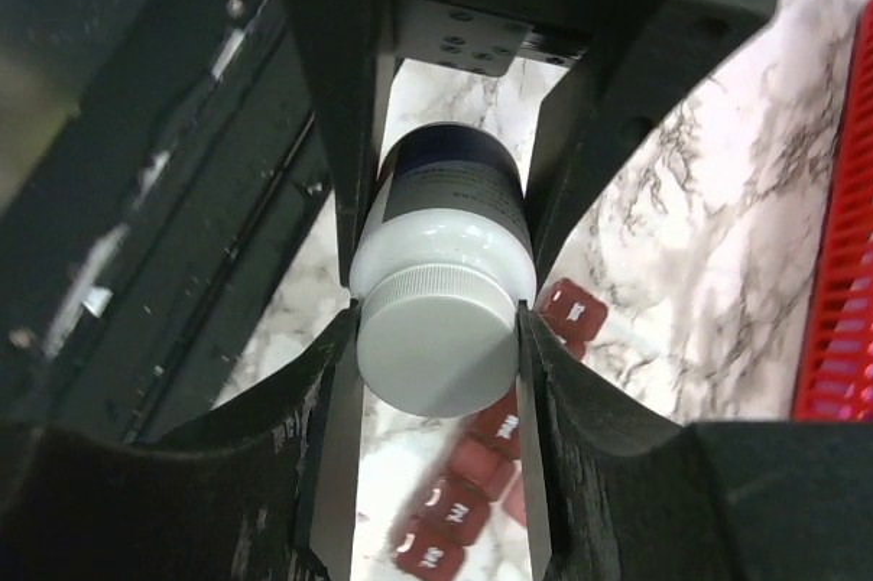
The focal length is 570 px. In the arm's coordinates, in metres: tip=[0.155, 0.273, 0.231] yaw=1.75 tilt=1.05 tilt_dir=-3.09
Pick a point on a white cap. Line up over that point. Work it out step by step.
White cap: at (438, 324)
Spot straight below the gripper: (443, 326)
Offset right in the picture ≈ -0.004 m
Offset up in the picture ≈ 0.000 m
Picture right, in the arm's axes = (cos(yaw), sin(yaw)) = (cos(1.75), sin(1.75)) = (-0.178, 0.984)
Picture up, in the arm's axes = (-sin(yaw), cos(yaw)) = (-0.984, -0.178)
Move = offset right × picture right + offset up × picture up = -0.004 × (-0.178, 0.984) + 0.000 × (-0.984, -0.178) = (0.001, -0.004) m
New position = tip + move = (0.155, 0.273) + (0.001, -0.004) = (0.156, 0.269) m
Distance to move = √(0.001² + (-0.004)²) = 0.004 m
Lined up before the move (within 0.02 m)? 0.004 < 0.02, so yes
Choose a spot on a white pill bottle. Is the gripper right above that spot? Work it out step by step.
White pill bottle: at (441, 273)
Spot straight below the gripper: (443, 326)
Offset right in the picture ≈ -0.003 m
Offset up in the picture ≈ 0.011 m
Picture right, in the arm's axes = (cos(yaw), sin(yaw)) = (cos(1.75), sin(1.75)) = (-0.178, 0.984)
Picture up, in the arm's axes = (-sin(yaw), cos(yaw)) = (-0.984, -0.178)
Move = offset right × picture right + offset up × picture up = -0.003 × (-0.178, 0.984) + 0.011 × (-0.984, -0.178) = (-0.010, -0.005) m
New position = tip + move = (0.155, 0.273) + (-0.010, -0.005) = (0.145, 0.268) m
Distance to move = √((-0.010)² + (-0.005)²) = 0.011 m
Lined up (within 0.02 m)? 0.011 < 0.02, so yes
